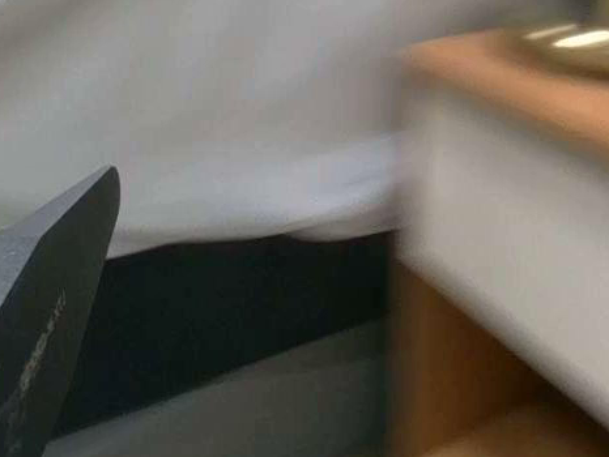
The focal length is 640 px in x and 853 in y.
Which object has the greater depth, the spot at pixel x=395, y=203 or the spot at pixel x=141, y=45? The spot at pixel x=395, y=203.
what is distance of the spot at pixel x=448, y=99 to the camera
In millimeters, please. Around 572 millimetres.
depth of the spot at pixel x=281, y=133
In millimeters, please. Around 583 millimetres.
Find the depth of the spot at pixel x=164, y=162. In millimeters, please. Around 530 millimetres.
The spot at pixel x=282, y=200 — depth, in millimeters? Around 598 millimetres.
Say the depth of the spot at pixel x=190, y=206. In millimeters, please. Around 549 millimetres.
